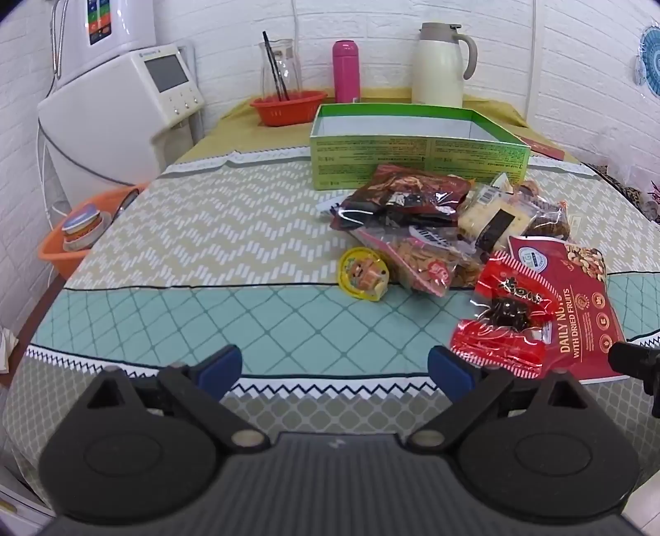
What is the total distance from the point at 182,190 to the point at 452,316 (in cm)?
40.5

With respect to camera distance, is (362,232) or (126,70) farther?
(126,70)

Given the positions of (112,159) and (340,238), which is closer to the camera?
(340,238)

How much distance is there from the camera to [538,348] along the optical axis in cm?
17.1

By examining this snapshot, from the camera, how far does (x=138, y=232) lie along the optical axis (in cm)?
32.7

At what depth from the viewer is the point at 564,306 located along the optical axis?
7.44 inches

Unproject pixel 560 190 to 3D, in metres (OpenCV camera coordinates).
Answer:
(0.344, -0.131, 0.376)

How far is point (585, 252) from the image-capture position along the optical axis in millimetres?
218

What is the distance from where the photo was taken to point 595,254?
0.213m

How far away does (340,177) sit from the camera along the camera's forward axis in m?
0.354

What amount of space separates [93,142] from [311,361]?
80.5cm

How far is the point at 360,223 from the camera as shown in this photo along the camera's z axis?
0.238 metres

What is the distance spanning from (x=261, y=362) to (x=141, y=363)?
0.323 ft

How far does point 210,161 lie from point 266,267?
33.3 cm

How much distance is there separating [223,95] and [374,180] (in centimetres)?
67.4

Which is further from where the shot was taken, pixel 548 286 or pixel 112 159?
pixel 112 159

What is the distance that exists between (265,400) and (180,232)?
23.3cm

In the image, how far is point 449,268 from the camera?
20.3cm

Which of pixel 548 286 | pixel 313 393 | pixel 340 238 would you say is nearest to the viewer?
pixel 313 393

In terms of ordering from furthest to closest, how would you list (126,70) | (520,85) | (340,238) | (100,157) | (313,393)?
(520,85) > (100,157) > (126,70) > (340,238) > (313,393)

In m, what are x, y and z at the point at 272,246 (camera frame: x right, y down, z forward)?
(-0.065, -0.026, 0.286)

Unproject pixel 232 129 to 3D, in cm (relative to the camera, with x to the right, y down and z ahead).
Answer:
(-26.4, -35.5, 65.8)

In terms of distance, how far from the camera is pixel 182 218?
0.337 m
